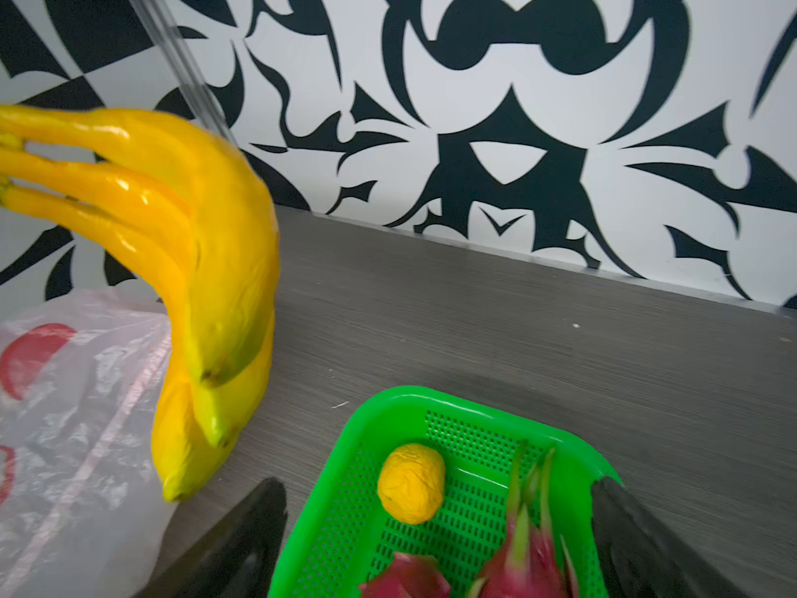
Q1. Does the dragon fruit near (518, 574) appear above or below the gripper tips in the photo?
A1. below

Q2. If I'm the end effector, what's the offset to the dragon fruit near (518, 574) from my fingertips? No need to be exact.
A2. 63 mm to the right, then 202 mm down, then 78 mm forward

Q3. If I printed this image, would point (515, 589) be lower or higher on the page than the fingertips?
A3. lower

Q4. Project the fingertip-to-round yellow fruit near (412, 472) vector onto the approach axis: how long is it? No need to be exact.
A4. 163 mm

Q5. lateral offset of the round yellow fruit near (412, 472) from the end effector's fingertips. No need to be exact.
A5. 23 mm to the left

